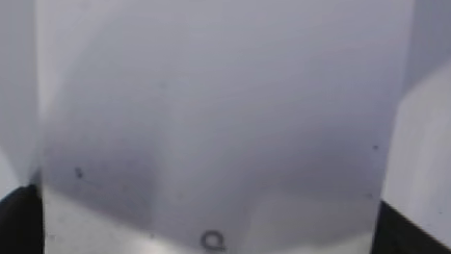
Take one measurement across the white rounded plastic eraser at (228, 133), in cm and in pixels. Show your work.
Real size ≈ 6.2 cm
Edges: (42, 133), (390, 133)
Apparent size = 390 - 42 = 348 px
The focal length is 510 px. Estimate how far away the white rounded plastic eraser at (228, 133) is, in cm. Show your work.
Distance = focal length × real size / apparent size = 510 × 6.2 / 348 = 9.1 cm
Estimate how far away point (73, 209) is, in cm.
9.3
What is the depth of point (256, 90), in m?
0.088
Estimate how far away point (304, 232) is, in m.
0.096
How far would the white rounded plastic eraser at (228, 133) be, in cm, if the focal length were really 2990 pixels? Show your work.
Distance = focal length × real size / apparent size = 2990 × 6.2 / 348 = 53.3 cm
